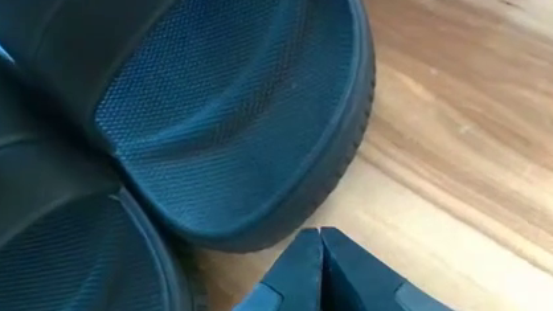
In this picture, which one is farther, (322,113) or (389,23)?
(389,23)

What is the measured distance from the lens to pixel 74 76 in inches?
4.89

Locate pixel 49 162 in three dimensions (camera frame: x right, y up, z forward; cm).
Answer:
(-6.3, -0.2, 12.0)

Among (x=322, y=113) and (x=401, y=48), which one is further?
(x=401, y=48)

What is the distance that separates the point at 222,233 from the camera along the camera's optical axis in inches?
4.59

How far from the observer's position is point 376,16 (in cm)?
15.5

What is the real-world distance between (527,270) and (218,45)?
108 mm

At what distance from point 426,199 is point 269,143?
0.174 ft

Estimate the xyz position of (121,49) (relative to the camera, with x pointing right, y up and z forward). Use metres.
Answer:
(-0.043, 0.029, 0.119)

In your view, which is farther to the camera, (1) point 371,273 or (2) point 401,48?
(2) point 401,48

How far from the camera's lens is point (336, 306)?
8.3 centimetres

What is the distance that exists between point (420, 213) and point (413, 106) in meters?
0.036

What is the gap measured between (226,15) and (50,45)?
51 mm

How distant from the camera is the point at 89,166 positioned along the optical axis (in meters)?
0.126

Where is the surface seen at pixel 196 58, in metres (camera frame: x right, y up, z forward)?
(-0.023, 0.028, 0.125)

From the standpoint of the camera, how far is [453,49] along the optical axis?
0.467ft

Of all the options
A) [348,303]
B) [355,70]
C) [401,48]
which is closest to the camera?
[348,303]

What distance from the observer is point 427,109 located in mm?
140

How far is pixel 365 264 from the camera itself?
3.17 inches

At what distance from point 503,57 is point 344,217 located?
7.2 centimetres

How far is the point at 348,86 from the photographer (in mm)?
112

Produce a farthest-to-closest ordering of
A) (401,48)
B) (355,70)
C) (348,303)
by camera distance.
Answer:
(401,48)
(355,70)
(348,303)
